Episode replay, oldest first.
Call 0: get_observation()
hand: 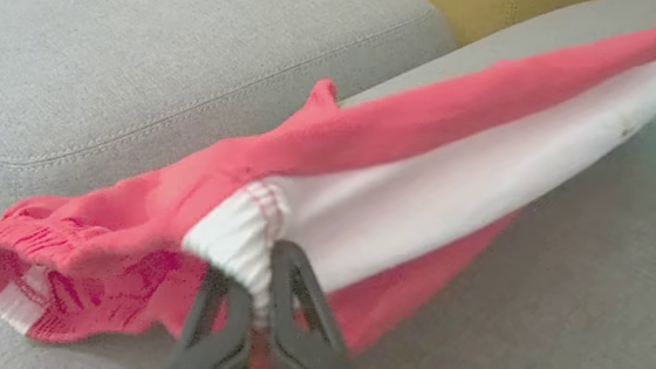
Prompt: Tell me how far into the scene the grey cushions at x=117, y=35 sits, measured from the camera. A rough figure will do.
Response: About 534 mm.

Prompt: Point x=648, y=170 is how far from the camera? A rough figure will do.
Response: About 300 mm.

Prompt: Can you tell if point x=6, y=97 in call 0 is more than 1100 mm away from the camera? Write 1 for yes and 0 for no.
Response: 0

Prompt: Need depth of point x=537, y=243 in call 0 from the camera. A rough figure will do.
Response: About 250 mm.

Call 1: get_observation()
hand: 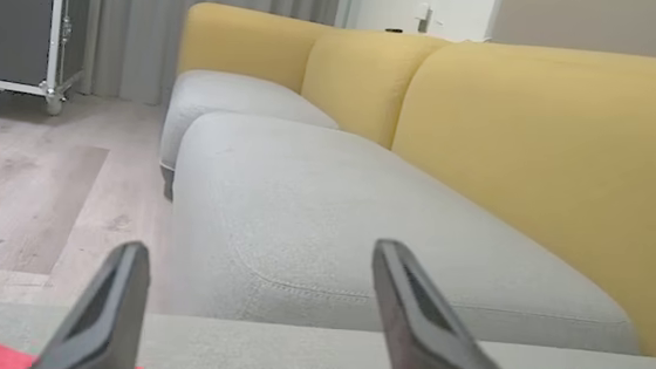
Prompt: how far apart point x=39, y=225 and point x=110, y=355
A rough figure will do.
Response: About 1494 mm.

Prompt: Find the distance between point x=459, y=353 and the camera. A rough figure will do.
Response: About 80 mm.

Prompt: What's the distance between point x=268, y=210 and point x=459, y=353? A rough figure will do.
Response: About 715 mm.

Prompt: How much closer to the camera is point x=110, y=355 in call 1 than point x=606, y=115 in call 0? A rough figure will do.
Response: 122 mm.

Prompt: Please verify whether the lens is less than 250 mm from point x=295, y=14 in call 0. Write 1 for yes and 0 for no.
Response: 0

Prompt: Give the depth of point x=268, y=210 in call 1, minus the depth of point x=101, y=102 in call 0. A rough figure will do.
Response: 333 mm.

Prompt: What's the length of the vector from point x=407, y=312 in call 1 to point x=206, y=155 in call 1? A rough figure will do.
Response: About 1098 mm.

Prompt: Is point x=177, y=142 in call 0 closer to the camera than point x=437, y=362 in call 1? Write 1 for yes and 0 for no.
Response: 0

